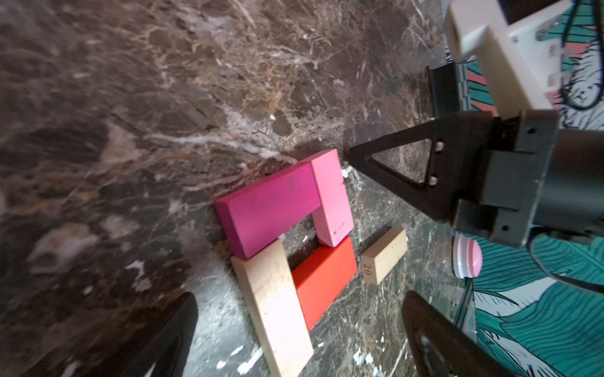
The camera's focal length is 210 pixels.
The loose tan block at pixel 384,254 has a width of 3 cm.
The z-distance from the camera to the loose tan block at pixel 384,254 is 20 cm.
